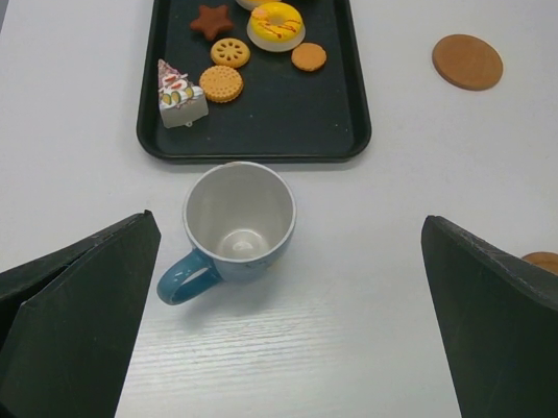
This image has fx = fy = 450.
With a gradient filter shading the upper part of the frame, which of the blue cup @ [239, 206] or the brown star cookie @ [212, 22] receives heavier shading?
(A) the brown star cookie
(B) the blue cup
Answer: A
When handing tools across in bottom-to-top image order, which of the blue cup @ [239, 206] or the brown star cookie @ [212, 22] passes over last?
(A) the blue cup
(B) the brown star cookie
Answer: B
